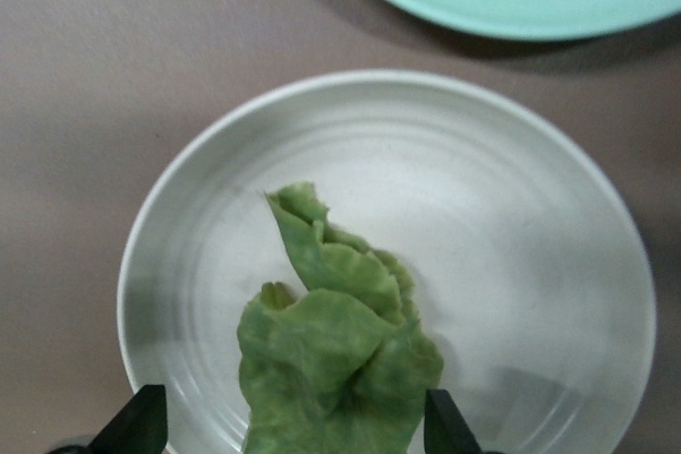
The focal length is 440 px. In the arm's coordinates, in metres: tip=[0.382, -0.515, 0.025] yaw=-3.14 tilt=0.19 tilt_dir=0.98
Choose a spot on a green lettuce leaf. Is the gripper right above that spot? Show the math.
Green lettuce leaf: at (338, 363)
Spot straight below the gripper: (301, 393)
Gap right in the picture ≈ 0.016 m
Gap up in the picture ≈ 0.021 m
Picture right, in the arm's axes = (cos(yaw), sin(yaw)) = (cos(-3.14), sin(-3.14)) = (-1.000, -0.002)
Picture up, in the arm's axes = (-sin(yaw), cos(yaw)) = (0.002, -1.000)
Move = gap right × picture right + gap up × picture up = 0.016 × (-1.000, -0.002) + 0.021 × (0.002, -1.000) = (-0.016, -0.021) m
Goal = tip + move = (0.382, -0.515) + (-0.016, -0.021) = (0.366, -0.536) m
Distance to move = √((-0.016)² + (-0.021)²) = 0.026 m
Lined up (within 0.02 m)? 0.026 ≥ 0.02, so no
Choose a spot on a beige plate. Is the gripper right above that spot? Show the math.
Beige plate: at (503, 228)
Spot straight below the gripper: (301, 393)
Gap right in the picture ≈ 0.076 m
Gap up in the picture ≈ 0.065 m
Picture right, in the arm's axes = (cos(yaw), sin(yaw)) = (cos(-3.14), sin(-3.14)) = (-1.000, -0.002)
Picture up, in the arm's axes = (-sin(yaw), cos(yaw)) = (0.002, -1.000)
Move = gap right × picture right + gap up × picture up = 0.076 × (-1.000, -0.002) + 0.065 × (0.002, -1.000) = (-0.076, -0.065) m
Goal = tip + move = (0.382, -0.515) + (-0.076, -0.065) = (0.306, -0.580) m
Distance to move = √((-0.076)² + (-0.065)²) = 0.100 m
Lined up (within 0.02 m)? 0.100 ≥ 0.02, so no
